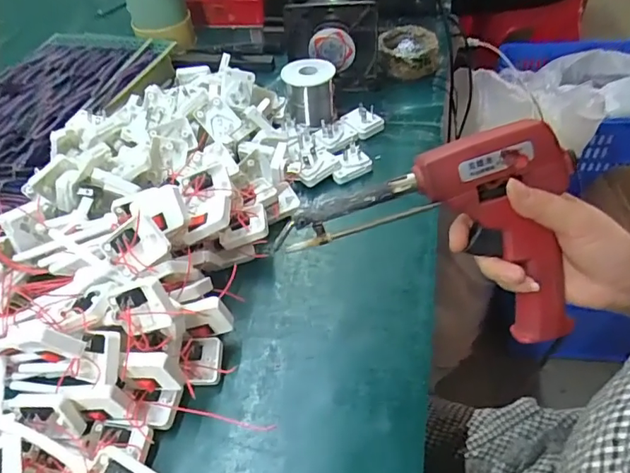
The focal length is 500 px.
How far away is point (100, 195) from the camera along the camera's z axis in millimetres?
535

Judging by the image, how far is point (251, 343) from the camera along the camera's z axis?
435 mm

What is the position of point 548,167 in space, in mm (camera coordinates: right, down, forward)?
(142, -42, 308)

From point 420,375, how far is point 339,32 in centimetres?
44.9

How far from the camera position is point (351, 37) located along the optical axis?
2.136ft

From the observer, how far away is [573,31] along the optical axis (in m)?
1.572

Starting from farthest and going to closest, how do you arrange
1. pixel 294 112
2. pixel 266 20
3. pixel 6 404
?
pixel 266 20 > pixel 294 112 > pixel 6 404

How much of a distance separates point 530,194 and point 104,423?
34.0 centimetres

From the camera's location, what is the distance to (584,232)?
304 mm

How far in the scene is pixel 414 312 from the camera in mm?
444

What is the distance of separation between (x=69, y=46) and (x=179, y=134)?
0.296 meters

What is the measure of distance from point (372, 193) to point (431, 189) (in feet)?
0.118

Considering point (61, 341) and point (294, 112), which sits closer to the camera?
point (61, 341)

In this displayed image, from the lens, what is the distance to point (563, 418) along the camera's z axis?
0.455m

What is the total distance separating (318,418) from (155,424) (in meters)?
0.125

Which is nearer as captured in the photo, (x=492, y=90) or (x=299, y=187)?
(x=299, y=187)

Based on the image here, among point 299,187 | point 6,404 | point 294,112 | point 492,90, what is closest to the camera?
point 6,404

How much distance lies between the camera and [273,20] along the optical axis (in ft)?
2.656

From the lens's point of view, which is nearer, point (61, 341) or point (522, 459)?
point (61, 341)

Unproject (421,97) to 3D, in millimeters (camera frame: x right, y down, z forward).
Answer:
(144, -187, 685)

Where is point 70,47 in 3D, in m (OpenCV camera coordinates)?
(-0.351, -0.270, 0.719)

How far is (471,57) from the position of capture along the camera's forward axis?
1008 mm

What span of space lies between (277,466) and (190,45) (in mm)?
664
